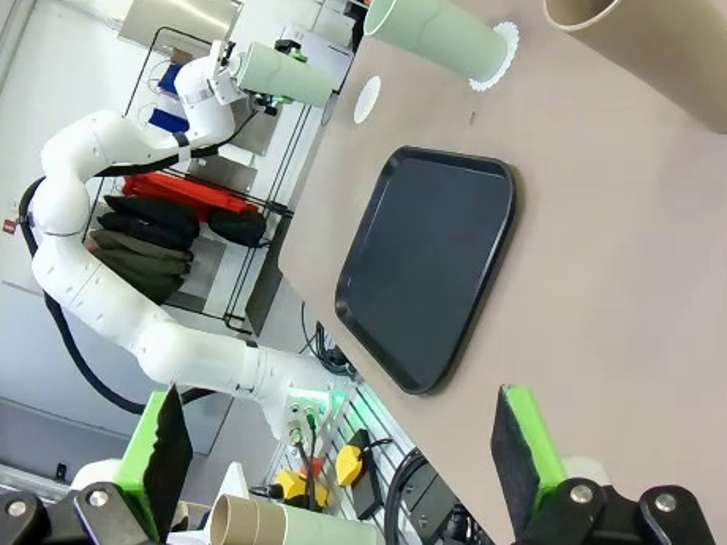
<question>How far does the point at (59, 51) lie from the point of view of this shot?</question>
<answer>3.68 m</answer>
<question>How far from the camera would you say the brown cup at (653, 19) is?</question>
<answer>0.26 m</answer>
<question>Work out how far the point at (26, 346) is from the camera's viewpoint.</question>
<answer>3.68 m</answer>
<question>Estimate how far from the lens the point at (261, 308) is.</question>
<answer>4.50 m</answer>
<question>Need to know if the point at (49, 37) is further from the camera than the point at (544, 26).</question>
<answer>Yes</answer>
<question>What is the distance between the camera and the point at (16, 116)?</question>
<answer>3.70 m</answer>
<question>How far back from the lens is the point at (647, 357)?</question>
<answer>0.36 m</answer>
